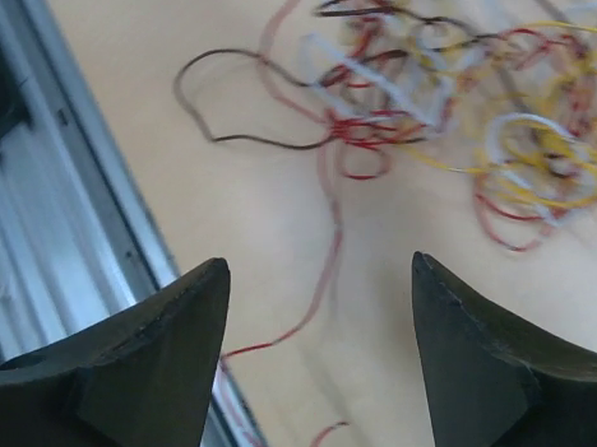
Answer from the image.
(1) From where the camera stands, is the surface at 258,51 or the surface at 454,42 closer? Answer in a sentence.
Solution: Pretty sure it's the surface at 454,42.
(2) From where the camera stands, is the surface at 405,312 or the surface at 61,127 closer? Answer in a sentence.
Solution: Pretty sure it's the surface at 405,312.
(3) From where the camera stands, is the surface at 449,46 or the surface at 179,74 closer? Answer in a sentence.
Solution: Pretty sure it's the surface at 449,46.
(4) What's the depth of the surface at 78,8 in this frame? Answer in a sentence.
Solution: It's 321 millimetres away.
